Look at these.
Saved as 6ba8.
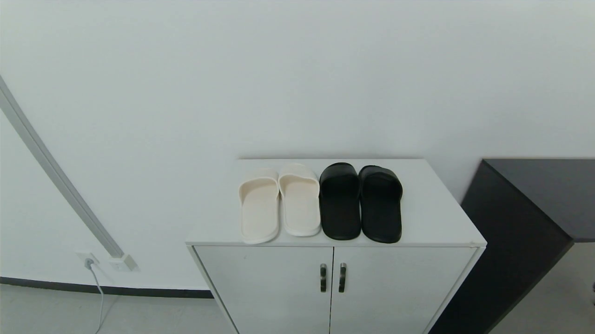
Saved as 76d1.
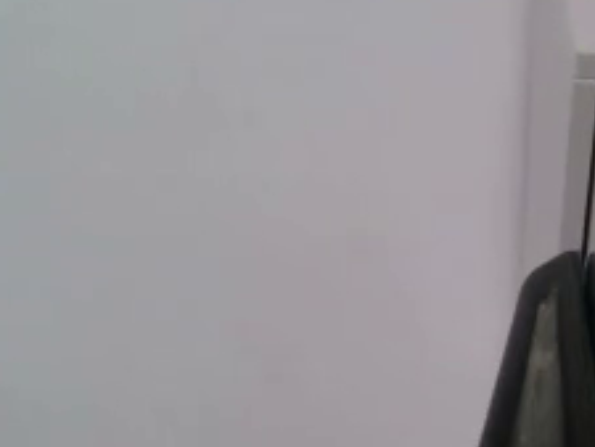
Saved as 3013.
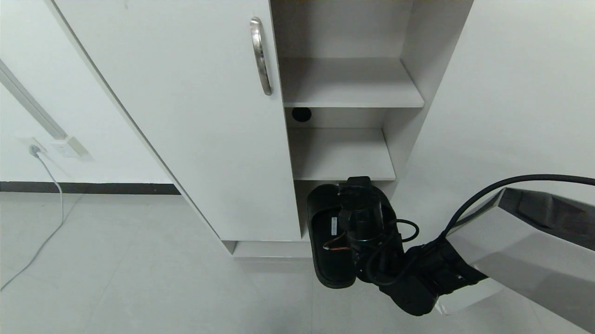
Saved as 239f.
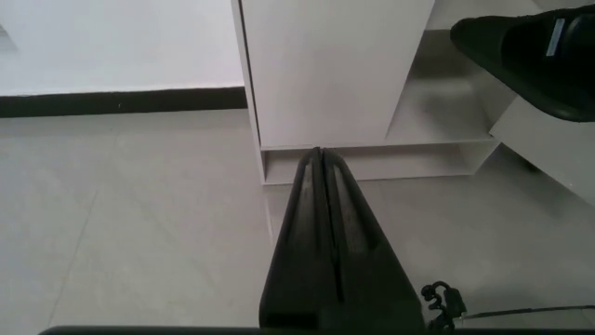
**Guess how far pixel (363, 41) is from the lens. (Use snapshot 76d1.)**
The camera sees pixel (363, 41) at a depth of 514 mm.

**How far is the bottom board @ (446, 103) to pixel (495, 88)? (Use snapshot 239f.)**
The straight-line distance between the bottom board @ (446, 103) and pixel (495, 88) is 75 mm.

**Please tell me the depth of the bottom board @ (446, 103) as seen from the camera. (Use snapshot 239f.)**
The bottom board @ (446, 103) is at a depth of 534 mm.

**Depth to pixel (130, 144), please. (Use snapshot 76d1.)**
From where the picture was taken, pixel (130, 144) is about 576 mm away.

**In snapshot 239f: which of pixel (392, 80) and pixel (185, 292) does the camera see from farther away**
From the camera's viewpoint, the farther of pixel (392, 80) and pixel (185, 292) is pixel (185, 292).

